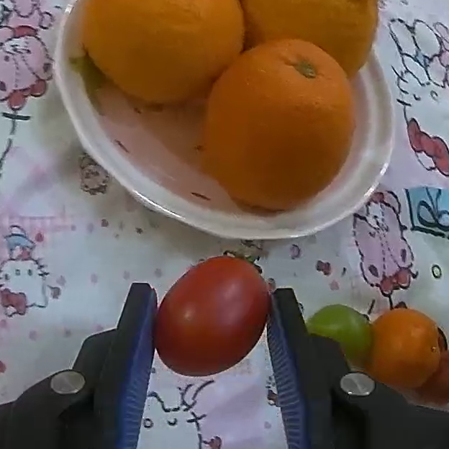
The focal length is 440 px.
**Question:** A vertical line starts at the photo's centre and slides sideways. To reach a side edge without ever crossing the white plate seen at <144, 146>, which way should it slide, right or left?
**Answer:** right

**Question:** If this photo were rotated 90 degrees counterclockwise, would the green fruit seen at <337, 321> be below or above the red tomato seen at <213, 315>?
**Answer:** above

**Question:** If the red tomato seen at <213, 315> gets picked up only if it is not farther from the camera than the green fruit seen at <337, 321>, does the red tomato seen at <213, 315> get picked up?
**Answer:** yes

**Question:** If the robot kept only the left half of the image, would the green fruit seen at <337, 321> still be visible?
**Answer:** no

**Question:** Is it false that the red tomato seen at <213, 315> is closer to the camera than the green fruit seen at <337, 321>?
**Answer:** no

